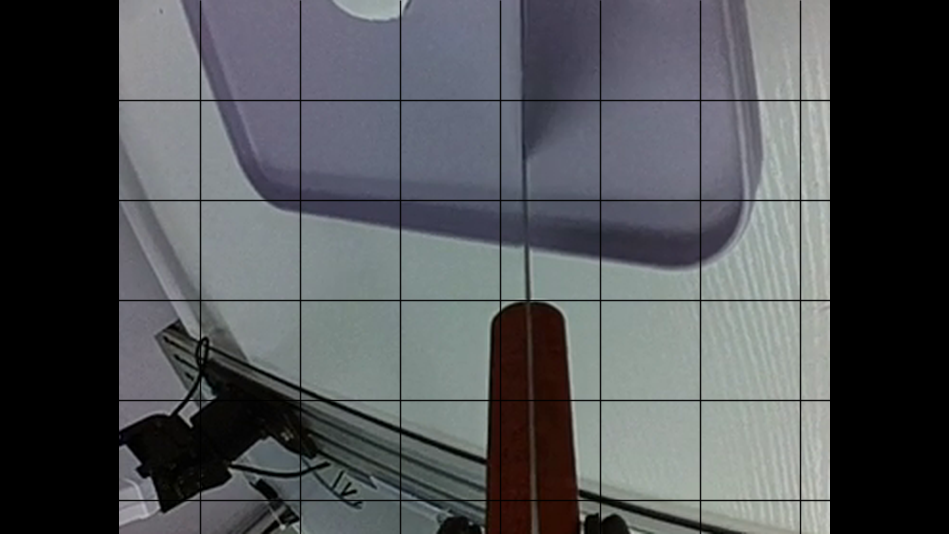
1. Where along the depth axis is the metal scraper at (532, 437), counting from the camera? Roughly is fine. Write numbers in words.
One hundred one millimetres.
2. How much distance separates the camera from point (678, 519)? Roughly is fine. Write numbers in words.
Three hundred twenty-four millimetres.
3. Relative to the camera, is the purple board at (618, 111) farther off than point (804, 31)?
Yes.
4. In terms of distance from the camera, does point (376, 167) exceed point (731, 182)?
Yes.
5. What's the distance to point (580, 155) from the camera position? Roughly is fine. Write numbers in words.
Two hundred twenty-eight millimetres.
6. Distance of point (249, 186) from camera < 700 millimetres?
Yes.
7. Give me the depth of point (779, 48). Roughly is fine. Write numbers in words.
One hundred sixty-three millimetres.
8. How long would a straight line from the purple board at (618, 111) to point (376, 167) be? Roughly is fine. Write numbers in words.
One hundred forty-one millimetres.
